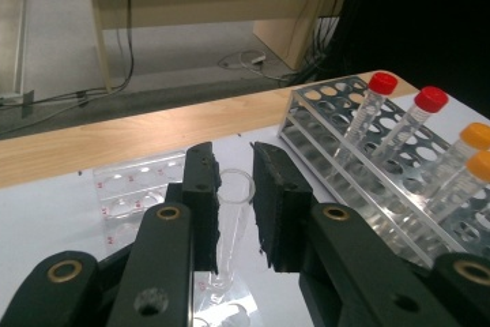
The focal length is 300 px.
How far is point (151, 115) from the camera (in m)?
0.434
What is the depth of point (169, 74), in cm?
177.4
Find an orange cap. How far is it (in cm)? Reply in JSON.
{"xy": [475, 132], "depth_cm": 21.9}
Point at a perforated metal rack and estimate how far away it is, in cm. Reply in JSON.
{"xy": [380, 188], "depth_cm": 27.6}
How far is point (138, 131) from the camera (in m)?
0.409
